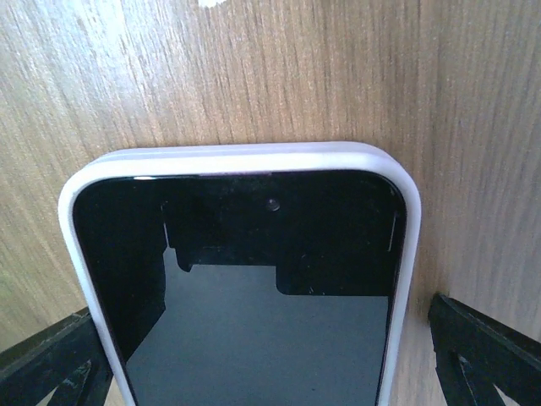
Pick the nearer of the point at column 497, row 151 and the point at column 413, row 321. Reply in plain English.
That would be the point at column 497, row 151.

Report the depth value at the point at column 166, row 156. [meters] Reply in plain English.
Estimated at 0.067 meters.

What depth does the camera see the point at column 305, row 304 at (meters)? Reply in plain English.
About 0.080 meters.

Along the viewing direction, how far away is the point at column 58, row 178 (meters)? Reply in plain English.
Depth: 0.076 meters.

Need depth of the point at column 514, row 25 from the camera. [meters] Reply in plain English.
Close to 0.062 meters.

Length of the straight line joining the point at column 514, row 25 and the point at column 413, row 321 (meters)? Reply in plain English.
About 0.076 meters, straight-line.

How far from the point at column 58, row 178 is the point at column 265, row 35 (meters)? Reply in plain English.
I get 0.056 meters.

